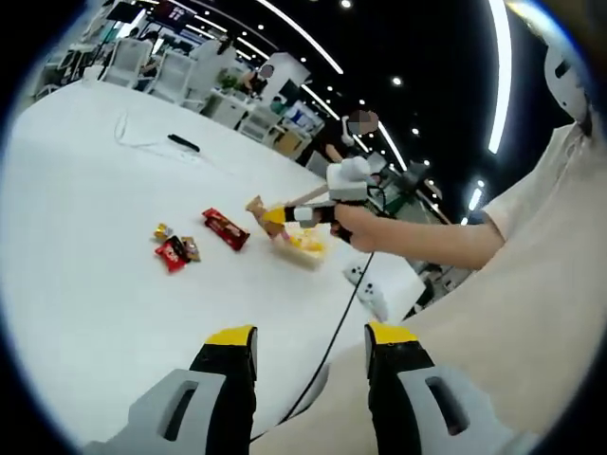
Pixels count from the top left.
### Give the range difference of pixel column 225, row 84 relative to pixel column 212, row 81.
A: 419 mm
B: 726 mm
B

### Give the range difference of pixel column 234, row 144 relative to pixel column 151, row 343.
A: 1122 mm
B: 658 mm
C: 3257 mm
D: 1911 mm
B

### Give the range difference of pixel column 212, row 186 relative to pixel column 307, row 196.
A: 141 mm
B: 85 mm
B

